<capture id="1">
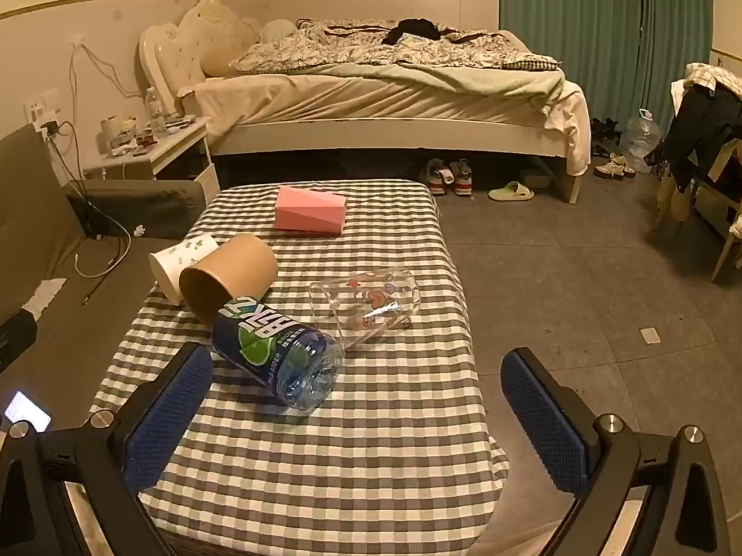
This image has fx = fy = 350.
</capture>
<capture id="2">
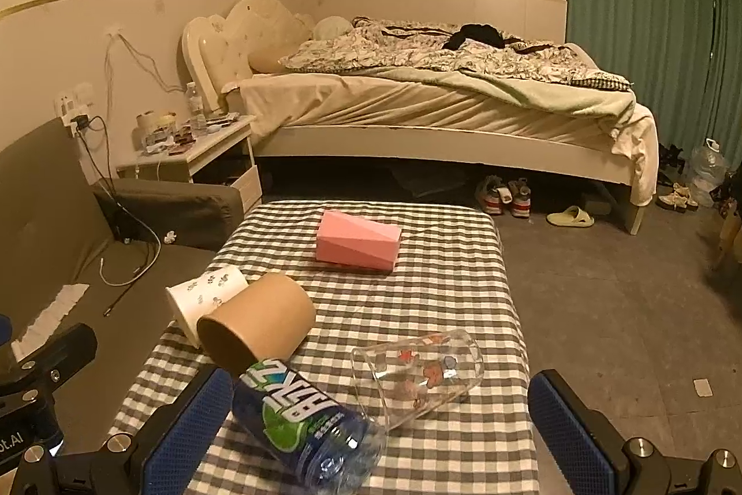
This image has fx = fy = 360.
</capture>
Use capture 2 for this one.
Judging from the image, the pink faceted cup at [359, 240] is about 10 centimeters long.
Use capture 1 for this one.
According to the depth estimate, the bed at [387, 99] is 139 centimeters from the camera.
